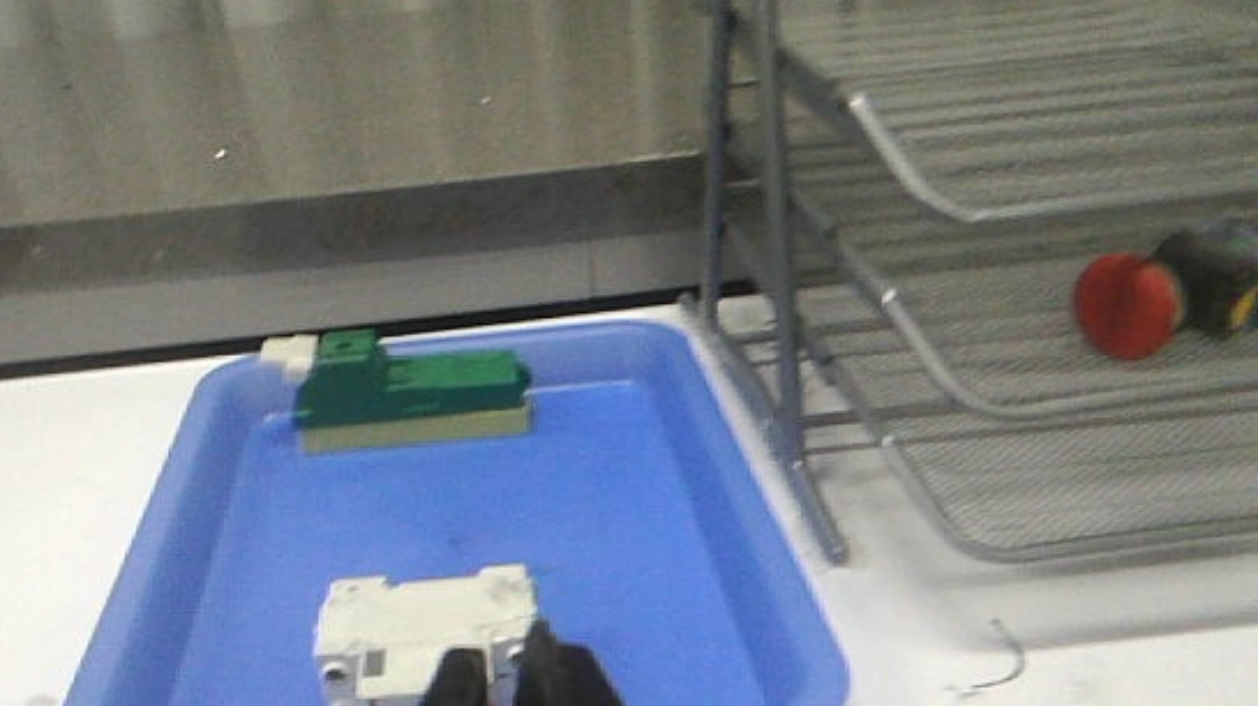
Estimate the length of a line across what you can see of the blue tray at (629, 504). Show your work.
Physical size ~ 25.8 cm
Opposite edges: (111, 593), (777, 528)
Size in pixels = sqrt((777 - 111)**2 + (593 - 528)**2) = 669 px
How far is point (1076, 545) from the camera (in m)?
0.40
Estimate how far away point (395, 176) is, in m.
0.68
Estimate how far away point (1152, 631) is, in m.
0.41
